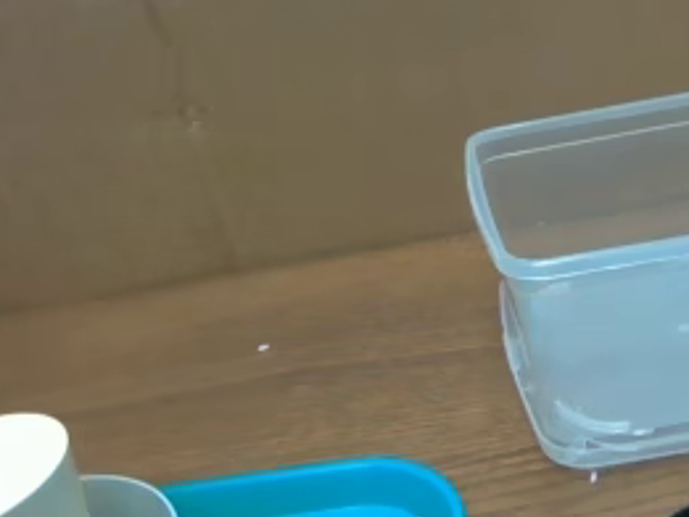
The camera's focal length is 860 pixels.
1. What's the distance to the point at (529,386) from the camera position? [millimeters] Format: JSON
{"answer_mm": 425}
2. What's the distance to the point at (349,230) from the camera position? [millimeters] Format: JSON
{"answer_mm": 641}
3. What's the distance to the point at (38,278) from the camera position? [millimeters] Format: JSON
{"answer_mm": 676}
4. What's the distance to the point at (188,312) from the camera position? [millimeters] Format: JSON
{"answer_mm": 616}
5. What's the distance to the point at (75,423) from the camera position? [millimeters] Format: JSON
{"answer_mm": 513}
